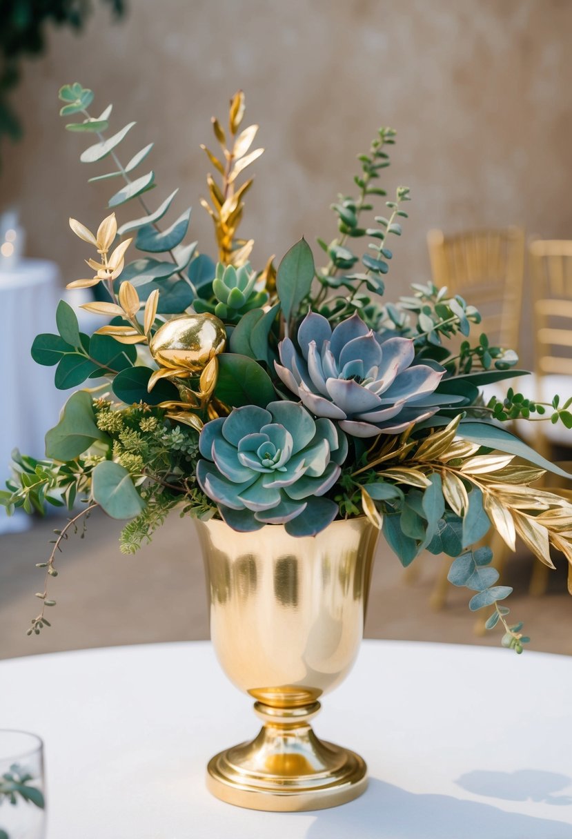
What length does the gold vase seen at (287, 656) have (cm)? 20.1 cm
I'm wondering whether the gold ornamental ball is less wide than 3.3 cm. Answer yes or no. no
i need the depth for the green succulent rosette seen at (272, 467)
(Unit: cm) 99.3 cm
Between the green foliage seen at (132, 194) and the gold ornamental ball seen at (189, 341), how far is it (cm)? 12.9 cm
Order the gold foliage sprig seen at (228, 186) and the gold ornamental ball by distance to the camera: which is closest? the gold ornamental ball
